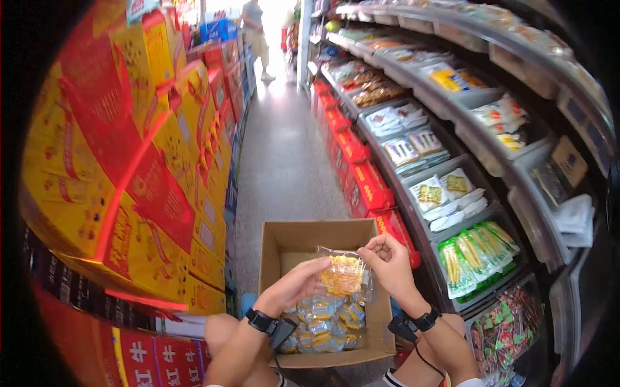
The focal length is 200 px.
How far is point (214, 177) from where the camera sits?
79.8 cm

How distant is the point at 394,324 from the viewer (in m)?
0.303

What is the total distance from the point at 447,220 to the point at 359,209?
0.481 metres

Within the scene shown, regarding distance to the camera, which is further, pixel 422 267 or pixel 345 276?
pixel 422 267

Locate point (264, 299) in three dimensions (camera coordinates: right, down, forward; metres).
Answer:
(-0.106, 0.182, 0.324)

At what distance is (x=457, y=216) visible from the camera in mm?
516

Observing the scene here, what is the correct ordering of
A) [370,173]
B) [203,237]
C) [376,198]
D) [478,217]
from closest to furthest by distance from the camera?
[478,217]
[203,237]
[376,198]
[370,173]

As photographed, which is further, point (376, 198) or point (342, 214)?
point (342, 214)

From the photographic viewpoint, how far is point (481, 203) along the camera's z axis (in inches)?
19.61

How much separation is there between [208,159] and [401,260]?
79.8cm

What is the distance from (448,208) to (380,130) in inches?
17.85

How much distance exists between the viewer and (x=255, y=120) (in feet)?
5.990

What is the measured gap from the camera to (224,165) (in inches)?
37.79

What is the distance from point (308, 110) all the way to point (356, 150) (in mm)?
1201

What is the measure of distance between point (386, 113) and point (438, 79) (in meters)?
0.435

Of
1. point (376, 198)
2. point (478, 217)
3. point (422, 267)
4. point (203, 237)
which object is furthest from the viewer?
point (376, 198)

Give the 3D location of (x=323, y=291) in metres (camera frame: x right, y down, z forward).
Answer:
(0.003, 0.183, 0.371)

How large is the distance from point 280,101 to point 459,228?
2420 mm

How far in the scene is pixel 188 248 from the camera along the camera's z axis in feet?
1.507

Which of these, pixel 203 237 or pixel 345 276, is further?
pixel 203 237

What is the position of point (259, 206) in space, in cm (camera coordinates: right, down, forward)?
(-37.6, 3.3, 114.7)

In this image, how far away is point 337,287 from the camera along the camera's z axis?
1.145 ft

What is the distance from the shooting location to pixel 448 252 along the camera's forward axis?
0.486 metres
